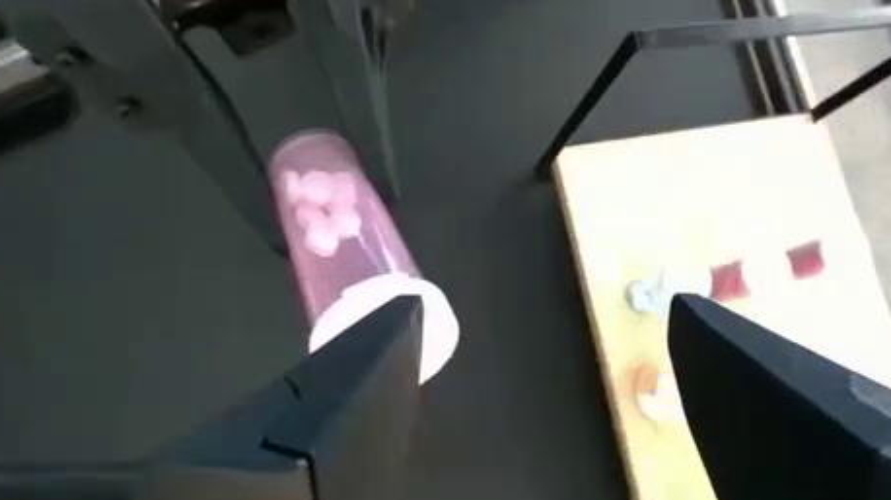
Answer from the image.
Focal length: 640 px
Measured from the fingertips in the gripper frame, the pink bottle at (356, 255) lies four centimetres to the left, one centimetre up and one centimetre forward.
